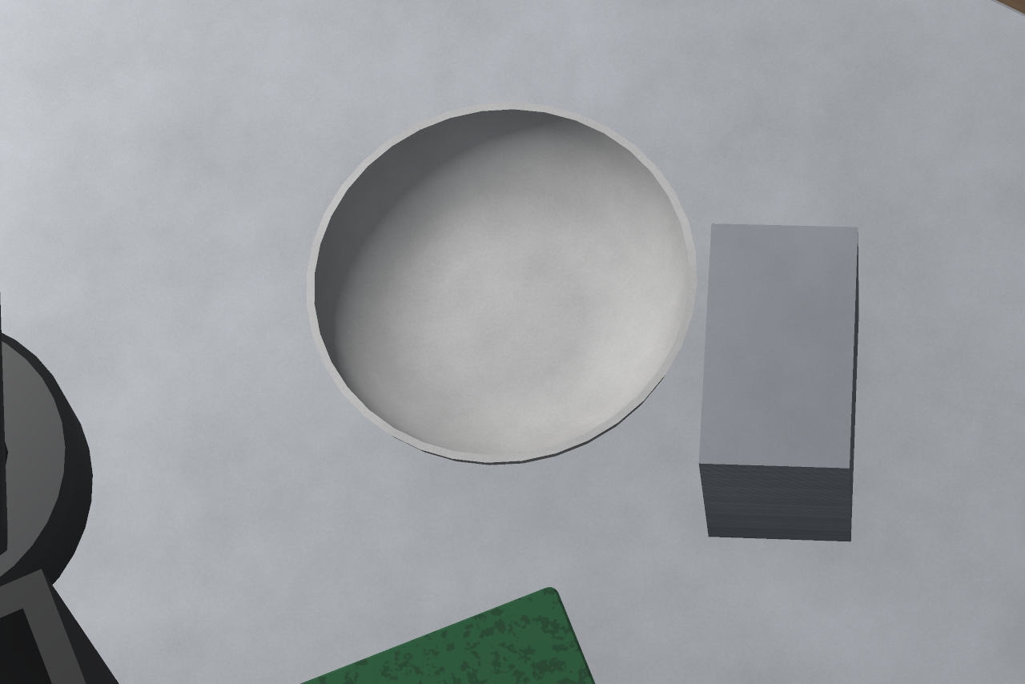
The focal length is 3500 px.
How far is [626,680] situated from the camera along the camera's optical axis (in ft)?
4.22

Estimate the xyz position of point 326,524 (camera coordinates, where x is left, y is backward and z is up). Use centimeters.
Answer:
(7.0, -132.1, -6.9)

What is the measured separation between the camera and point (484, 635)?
126.0 centimetres

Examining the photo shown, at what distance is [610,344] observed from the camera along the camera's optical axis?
133.3cm

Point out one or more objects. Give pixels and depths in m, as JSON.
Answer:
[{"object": "block", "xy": [780, 382], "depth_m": 1.242}]

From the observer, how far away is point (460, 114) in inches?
52.71

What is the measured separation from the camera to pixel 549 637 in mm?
1258

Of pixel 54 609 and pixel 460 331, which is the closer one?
pixel 54 609

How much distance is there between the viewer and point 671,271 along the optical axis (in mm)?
1323

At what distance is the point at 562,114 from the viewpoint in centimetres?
133.5

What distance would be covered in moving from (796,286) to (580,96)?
0.16 m

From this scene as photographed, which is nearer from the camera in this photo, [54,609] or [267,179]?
[54,609]

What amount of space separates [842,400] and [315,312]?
8.17 inches

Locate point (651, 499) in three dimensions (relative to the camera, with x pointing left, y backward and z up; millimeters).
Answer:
(-52, -1313, -59)

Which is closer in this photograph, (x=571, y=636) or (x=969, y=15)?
(x=571, y=636)

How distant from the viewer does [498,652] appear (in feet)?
4.12

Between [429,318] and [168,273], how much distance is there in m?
0.11

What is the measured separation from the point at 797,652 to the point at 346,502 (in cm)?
18.0
